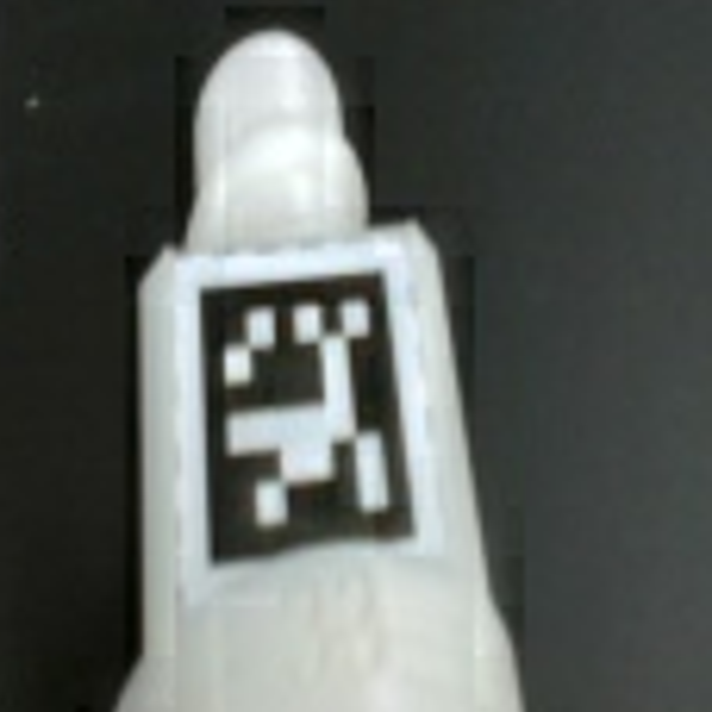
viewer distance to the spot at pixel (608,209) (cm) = 14.9
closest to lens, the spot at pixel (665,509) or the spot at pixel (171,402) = spot at pixel (171,402)
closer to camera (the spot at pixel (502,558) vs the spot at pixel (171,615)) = spot at pixel (171,615)
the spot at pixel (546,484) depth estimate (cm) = 13.5
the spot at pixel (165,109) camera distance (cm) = 14.7
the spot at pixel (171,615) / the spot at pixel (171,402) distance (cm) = 1.3
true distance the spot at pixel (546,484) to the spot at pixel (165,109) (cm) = 6.3
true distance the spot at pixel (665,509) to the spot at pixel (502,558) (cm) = 2.3
